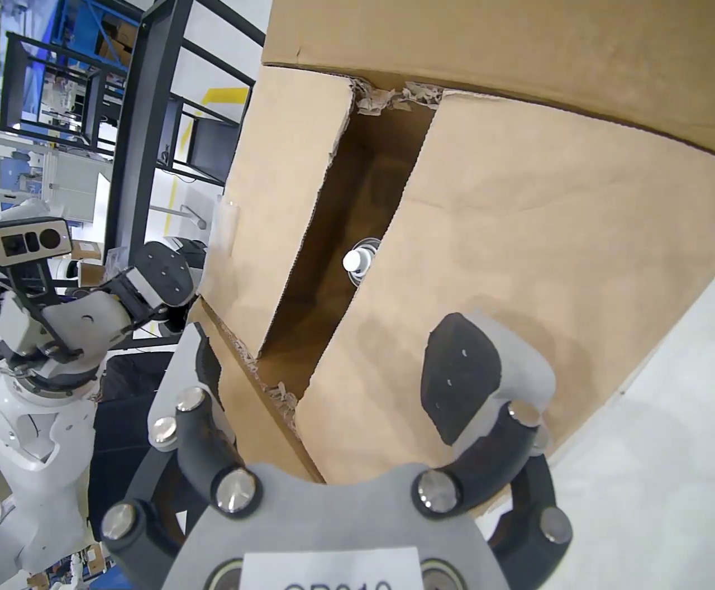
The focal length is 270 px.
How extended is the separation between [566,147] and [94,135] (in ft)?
4.90

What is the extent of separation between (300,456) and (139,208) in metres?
0.58

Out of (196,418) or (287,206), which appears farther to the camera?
(287,206)

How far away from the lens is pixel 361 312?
0.525ft

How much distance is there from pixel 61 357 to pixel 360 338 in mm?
216

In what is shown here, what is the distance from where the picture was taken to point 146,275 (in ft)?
0.77

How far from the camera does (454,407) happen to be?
0.274ft

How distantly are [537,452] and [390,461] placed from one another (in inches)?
3.63

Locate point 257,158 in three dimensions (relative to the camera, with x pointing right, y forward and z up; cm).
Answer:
(-7.5, 22.3, 10.7)

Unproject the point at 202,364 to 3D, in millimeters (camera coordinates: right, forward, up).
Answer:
(-49, 91, -26)

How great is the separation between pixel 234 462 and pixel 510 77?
162mm

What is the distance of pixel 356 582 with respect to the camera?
44 millimetres

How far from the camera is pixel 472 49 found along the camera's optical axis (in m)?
0.11

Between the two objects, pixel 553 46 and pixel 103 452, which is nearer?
pixel 553 46

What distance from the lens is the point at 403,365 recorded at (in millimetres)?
141

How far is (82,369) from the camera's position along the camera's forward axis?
0.728ft

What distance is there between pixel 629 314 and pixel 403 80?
0.481 feet

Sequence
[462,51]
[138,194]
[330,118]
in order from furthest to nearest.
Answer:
1. [138,194]
2. [330,118]
3. [462,51]

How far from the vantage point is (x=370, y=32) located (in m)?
0.15

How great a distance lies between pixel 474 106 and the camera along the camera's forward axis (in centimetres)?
11.5

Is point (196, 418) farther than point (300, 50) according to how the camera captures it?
No

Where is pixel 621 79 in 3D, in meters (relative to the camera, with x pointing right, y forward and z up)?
(0.092, 0.079, 0.070)

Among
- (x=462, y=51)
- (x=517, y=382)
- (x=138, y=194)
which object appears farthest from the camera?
(x=138, y=194)
